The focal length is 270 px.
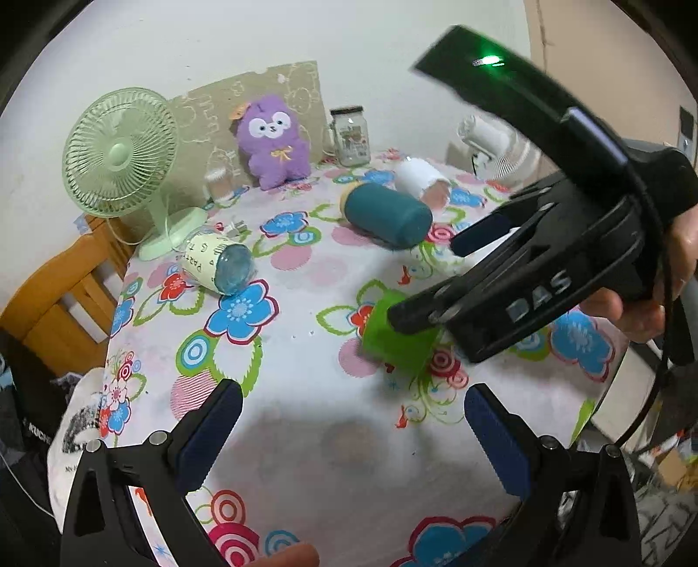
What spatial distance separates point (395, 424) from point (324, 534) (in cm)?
9.1

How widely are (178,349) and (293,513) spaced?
0.666 ft

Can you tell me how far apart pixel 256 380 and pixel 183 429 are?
144mm

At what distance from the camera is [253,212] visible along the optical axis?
1.470ft

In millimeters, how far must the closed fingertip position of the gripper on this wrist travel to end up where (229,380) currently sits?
59

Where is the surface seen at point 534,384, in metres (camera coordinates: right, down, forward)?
(0.144, 0.063, 0.169)

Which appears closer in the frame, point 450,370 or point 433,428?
point 433,428

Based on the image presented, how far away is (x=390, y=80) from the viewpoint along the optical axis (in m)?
0.562

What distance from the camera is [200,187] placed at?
0.515m

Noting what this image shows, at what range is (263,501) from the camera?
0.138 metres

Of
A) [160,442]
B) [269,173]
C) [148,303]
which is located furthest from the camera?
[269,173]

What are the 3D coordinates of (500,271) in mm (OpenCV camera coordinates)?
(55, -12, 89)

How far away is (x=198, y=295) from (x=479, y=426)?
32.7cm

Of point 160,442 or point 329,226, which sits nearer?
point 160,442

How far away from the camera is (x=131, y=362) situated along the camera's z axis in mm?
234

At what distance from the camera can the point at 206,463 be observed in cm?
7.1

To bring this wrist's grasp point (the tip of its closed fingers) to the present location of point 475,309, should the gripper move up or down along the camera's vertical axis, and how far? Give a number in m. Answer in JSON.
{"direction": "up", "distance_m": 0.033}

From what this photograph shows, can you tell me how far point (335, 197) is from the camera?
0.433 m

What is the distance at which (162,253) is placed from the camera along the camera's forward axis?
0.404m

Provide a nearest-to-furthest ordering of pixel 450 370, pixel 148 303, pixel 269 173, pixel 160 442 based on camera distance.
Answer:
pixel 160 442 < pixel 450 370 < pixel 148 303 < pixel 269 173

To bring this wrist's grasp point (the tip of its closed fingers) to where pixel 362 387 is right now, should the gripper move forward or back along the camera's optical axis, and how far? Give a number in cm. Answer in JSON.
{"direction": "forward", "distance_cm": 6.4}

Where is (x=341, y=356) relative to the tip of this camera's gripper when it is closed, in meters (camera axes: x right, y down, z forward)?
(-0.008, 0.008, 0.086)

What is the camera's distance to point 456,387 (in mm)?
182

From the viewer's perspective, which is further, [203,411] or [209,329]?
[209,329]

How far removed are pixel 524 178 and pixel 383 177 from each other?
549 millimetres

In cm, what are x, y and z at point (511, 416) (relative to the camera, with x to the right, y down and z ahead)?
(5.8, 4.1, 7.8)

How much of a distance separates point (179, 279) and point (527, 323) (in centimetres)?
40.6
